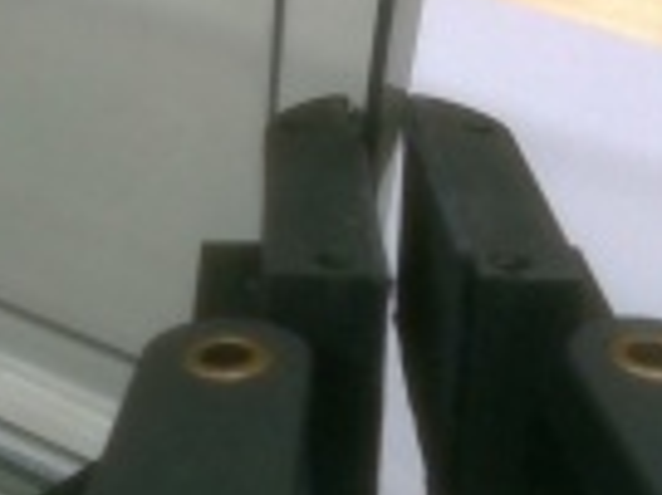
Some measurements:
### Report the depth value at point column 659, row 414.
A) 6.9 cm B) 11.6 cm
A

### How far does point column 610, row 56 lie from the point of view of this shot?
A) 27.2 cm B) 45.0 cm C) 16.4 cm D) 74.4 cm
A

### From the camera, how far is point column 522, row 247?
A) 8.2 cm B) 5.4 cm
A

### i need the depth for point column 468, row 472
A) 8.5 cm B) 12.2 cm
A

### How far into the scene is point column 473, row 203, counting from the camera?
A) 8.9 cm B) 5.3 cm
A

